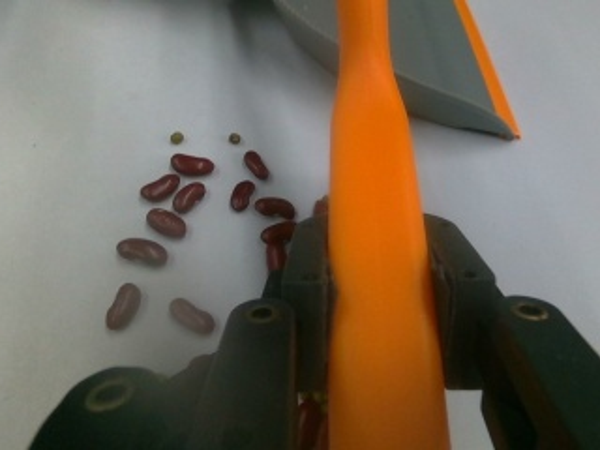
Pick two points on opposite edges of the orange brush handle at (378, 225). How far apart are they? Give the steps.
Actual span ≈ 2.1 cm
Edges: (329, 225), (424, 225)
Span in the image = 424 − 329 = 95 px
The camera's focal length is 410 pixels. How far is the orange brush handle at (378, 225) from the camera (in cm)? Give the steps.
Distance = focal length × actual span / span in the image = 410 × 2.1 / 95 = 9.1 cm
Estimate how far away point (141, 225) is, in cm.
14.8
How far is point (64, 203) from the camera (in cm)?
14.6
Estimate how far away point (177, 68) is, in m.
0.19
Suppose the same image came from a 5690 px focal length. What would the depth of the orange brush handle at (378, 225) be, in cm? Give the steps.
Distance = focal length × actual span / span in the image = 5690 × 2.1 / 95 = 125.8 cm
